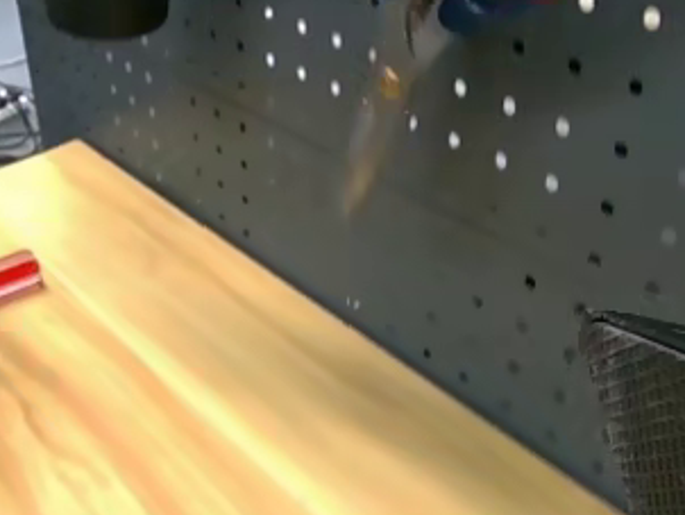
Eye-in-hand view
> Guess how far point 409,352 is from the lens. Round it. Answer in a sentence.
The depth at point 409,352 is 48 centimetres.
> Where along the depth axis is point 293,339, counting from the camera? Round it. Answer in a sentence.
Point 293,339 appears at a camera distance of 50 centimetres.
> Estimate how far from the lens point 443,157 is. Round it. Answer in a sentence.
Point 443,157 appears at a camera distance of 40 centimetres.
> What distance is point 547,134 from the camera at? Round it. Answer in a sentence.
Seen from the camera, point 547,134 lies at a depth of 35 centimetres.
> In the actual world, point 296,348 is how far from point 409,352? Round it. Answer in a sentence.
From point 296,348 to point 409,352 it is 6 centimetres.
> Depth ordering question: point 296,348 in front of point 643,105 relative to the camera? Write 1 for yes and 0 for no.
0
